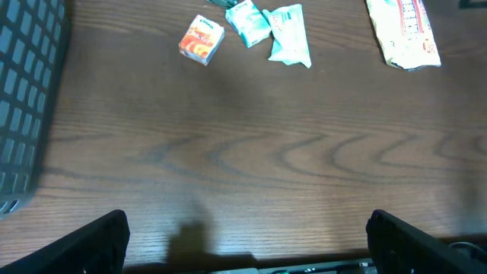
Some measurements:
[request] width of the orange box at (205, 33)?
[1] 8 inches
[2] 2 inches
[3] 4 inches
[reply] 2
